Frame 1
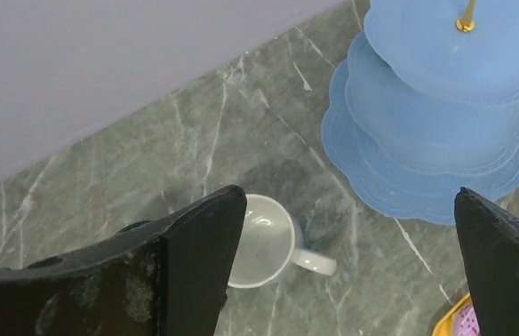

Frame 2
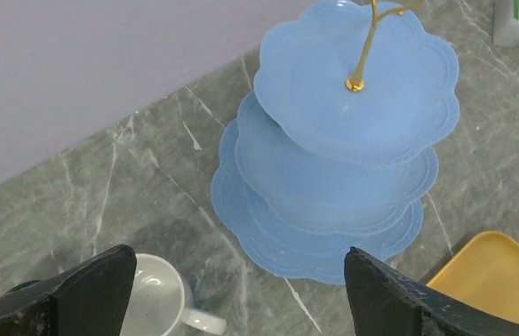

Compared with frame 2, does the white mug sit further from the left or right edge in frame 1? Left
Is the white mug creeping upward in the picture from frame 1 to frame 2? No
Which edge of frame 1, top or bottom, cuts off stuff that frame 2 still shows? Top
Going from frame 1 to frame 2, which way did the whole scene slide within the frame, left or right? Left
